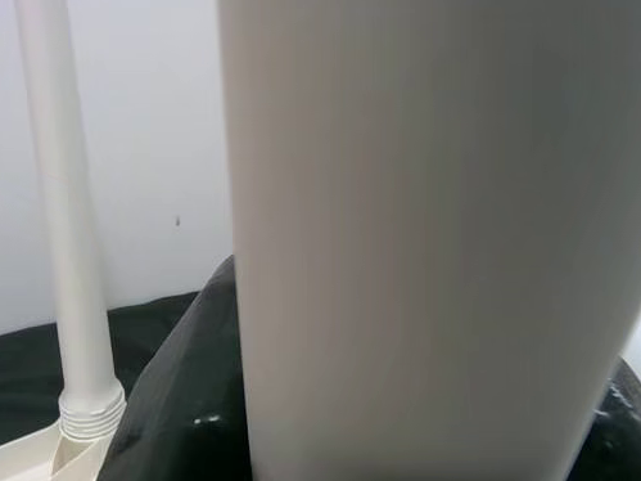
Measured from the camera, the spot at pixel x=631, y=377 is 70 mm away.
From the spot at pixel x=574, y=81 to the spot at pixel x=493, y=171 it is 10 mm.
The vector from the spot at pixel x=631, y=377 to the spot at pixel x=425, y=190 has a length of 45 mm.
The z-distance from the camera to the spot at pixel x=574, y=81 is 45 mm.
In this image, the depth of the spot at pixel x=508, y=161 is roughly 48 mm.
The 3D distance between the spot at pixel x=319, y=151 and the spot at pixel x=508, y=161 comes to 18 mm.
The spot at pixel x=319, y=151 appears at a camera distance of 51 mm.
